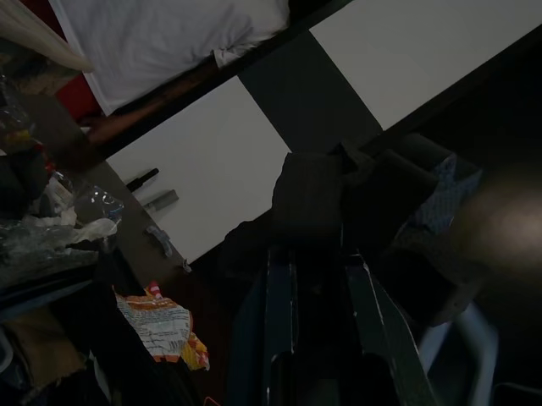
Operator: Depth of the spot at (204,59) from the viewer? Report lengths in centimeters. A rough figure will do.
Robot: ~100cm
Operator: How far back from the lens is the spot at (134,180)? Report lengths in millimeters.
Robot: ~896mm
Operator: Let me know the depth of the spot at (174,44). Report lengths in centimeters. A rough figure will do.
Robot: ~97cm
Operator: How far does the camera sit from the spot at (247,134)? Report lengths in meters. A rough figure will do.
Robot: ~0.95m
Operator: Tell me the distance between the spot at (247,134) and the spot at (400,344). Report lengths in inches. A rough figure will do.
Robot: ~36in
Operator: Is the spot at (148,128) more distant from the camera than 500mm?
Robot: yes
